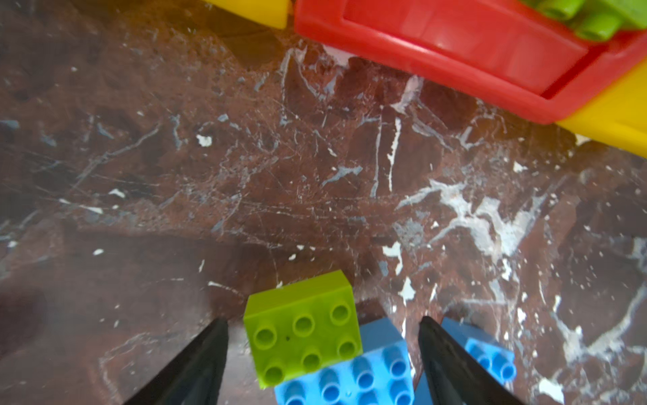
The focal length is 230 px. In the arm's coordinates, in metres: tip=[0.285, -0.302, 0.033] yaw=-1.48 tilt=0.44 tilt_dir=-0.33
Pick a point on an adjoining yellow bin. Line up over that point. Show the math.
Adjoining yellow bin: pixel (259, 14)
Going straight down, the gripper lands at: (317, 324)
Error right in the picture ≈ -0.021 m
Error up in the picture ≈ 0.109 m
Picture right, in the arm's axes = (cos(yaw), sin(yaw)) = (cos(-1.48), sin(-1.48)) = (0.091, -0.996)
Picture up, in the arm's axes = (-sin(yaw), cos(yaw)) = (0.996, 0.091)
Move = error right × picture right + error up × picture up = -0.021 × (0.091, -0.996) + 0.109 × (0.996, 0.091) = (0.107, 0.031) m
Goal = tip + move = (0.285, -0.302) + (0.107, 0.031) = (0.392, -0.271) m
Distance to move = √(0.107² + 0.031²) = 0.111 m
Already lined up (within 0.02 m)? 0.111 ≥ 0.02, so no
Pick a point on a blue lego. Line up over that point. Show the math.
Blue lego: pixel (493, 356)
Going straight down, the gripper lands at: (317, 324)
Error right in the picture ≈ 0.094 m
Error up in the picture ≈ -0.028 m
Picture right, in the arm's axes = (cos(yaw), sin(yaw)) = (cos(-1.48), sin(-1.48)) = (0.091, -0.996)
Picture up, in the arm's axes = (-sin(yaw), cos(yaw)) = (0.996, 0.091)
Move = error right × picture right + error up × picture up = 0.094 × (0.091, -0.996) + (-0.028) × (0.996, 0.091) = (-0.019, -0.096) m
Goal = tip + move = (0.285, -0.302) + (-0.019, -0.096) = (0.266, -0.398) m
Distance to move = √((-0.019)² + (-0.096)²) = 0.098 m
Already lined up (within 0.02 m)? 0.098 ≥ 0.02, so no
